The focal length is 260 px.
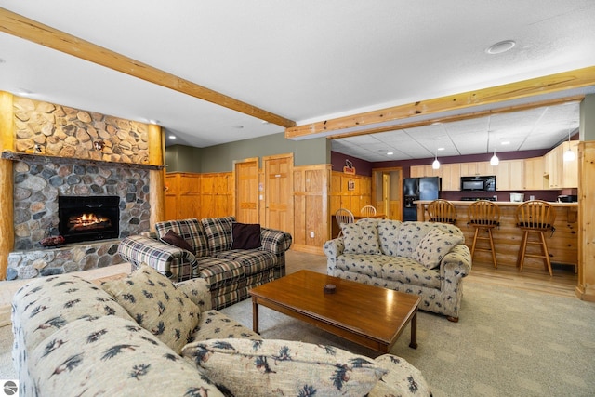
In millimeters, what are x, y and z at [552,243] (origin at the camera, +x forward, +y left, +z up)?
(4074, -4010, -701)

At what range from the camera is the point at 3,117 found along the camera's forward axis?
11.7 ft

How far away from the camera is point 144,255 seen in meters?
2.44

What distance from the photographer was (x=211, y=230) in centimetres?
340

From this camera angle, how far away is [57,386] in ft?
1.80

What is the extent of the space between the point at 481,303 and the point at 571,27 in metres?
2.73

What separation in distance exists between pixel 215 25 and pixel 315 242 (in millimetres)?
4086

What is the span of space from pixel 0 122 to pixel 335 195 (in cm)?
612

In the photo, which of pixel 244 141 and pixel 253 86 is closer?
pixel 253 86

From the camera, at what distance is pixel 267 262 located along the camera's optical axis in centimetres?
318

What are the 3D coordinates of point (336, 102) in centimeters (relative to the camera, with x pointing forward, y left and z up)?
(411, -61, 152)

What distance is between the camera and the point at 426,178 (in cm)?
789

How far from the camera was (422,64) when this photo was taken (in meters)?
2.90

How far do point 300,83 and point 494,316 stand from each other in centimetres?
338

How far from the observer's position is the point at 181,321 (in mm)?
1328

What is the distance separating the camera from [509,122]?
4418 mm

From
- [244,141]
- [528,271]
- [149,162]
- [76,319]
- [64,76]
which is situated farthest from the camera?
[244,141]

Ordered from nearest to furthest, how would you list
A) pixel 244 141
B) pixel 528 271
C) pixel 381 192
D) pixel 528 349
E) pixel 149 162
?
pixel 528 349, pixel 528 271, pixel 149 162, pixel 244 141, pixel 381 192

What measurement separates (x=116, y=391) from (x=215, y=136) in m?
6.17

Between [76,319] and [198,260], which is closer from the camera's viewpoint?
[76,319]

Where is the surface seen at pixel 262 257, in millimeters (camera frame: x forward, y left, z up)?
(3156, 424, -713)

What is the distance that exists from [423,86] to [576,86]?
154 centimetres

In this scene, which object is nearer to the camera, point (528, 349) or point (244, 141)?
point (528, 349)
